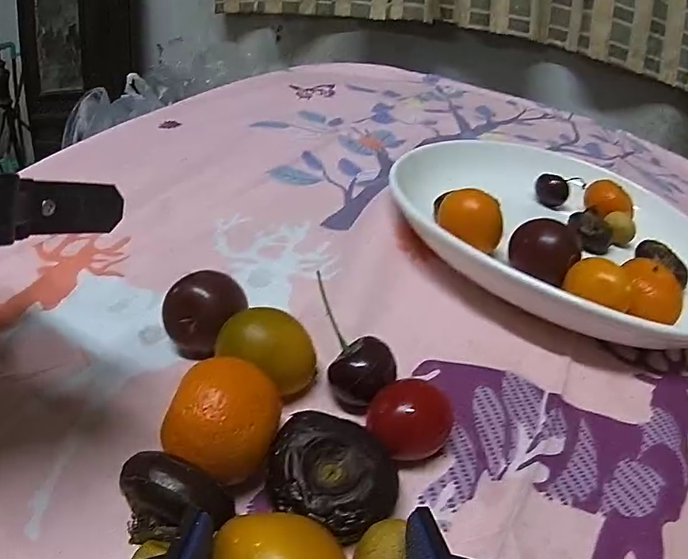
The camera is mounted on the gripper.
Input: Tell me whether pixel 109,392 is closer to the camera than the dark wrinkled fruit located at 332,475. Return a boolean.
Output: False
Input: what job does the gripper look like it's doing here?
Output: It looks like it's picking up or sorting small fruits and vegetables between the table and a dish.
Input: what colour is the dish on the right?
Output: The dish is white.
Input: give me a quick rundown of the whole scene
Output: A table with a pink patterned cloth has a loose cluster of small round produce in orange, yellow, red and dark shades near the gripper. A white dish on the right holds more of the same sort of items. Behind the table there's a grey wall, a checked curtain and a plastic bag.
